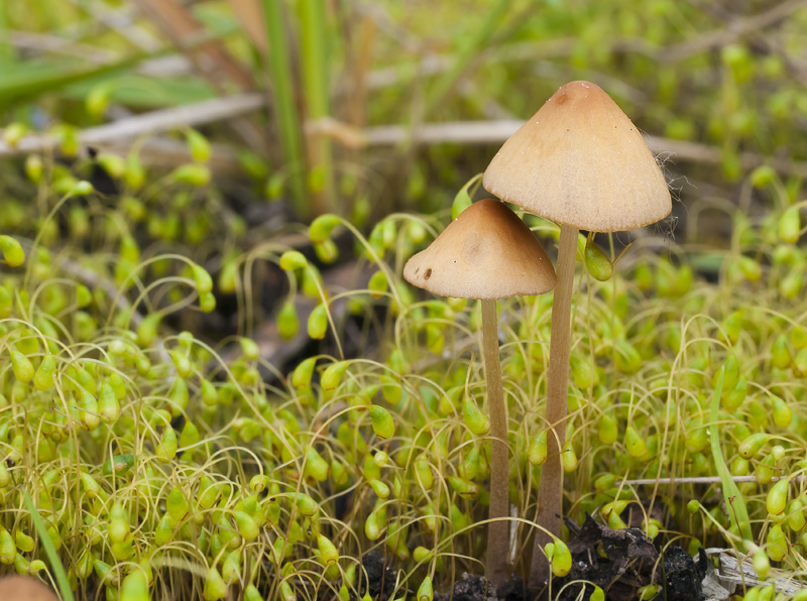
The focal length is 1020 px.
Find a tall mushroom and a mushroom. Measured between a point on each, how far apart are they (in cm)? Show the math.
Tall mushroom: pixel (488, 277), depth: about 8.7 cm
Mushroom: pixel (575, 195), depth: about 8.5 cm
Gap in the image plane: about 1.0 cm
Depth gap = 8.7 - 8.5 = 0.2 cm
Total distance = sqrt(gap in the image plane^2 + depth gap^2) = sqrt(1.0^2 + 0.2^2) = 1.0 cm
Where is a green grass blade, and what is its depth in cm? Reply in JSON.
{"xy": [723, 470], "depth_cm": 9.8}
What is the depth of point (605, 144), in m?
0.09
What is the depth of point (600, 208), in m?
0.09
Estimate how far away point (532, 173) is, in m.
0.09
